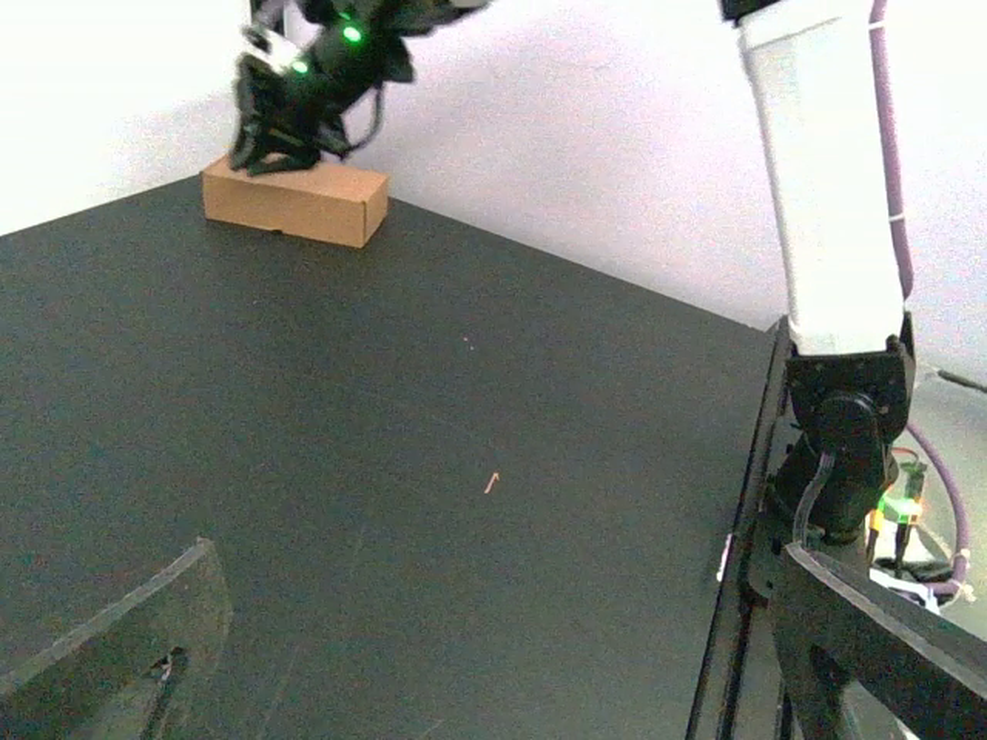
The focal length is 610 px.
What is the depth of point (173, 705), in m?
0.081
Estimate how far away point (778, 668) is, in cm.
35.0
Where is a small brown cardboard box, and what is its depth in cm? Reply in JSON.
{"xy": [333, 204], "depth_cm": 64.6}
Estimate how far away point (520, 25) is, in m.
0.657
